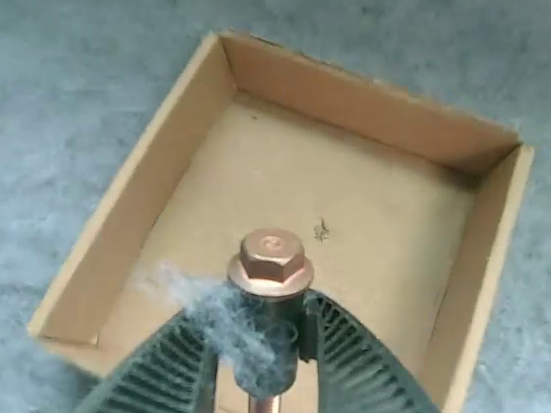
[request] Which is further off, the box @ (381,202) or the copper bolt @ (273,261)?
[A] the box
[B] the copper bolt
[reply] A
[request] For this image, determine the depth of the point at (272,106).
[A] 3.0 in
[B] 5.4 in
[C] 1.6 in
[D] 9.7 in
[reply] D
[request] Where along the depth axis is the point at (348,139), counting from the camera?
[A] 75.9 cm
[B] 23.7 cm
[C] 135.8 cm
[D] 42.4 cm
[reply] B
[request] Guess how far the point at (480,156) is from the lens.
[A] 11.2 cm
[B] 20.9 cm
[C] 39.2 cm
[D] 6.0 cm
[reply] B
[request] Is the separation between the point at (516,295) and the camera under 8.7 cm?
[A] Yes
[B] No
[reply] B
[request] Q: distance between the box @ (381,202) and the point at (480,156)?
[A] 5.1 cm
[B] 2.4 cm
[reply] A
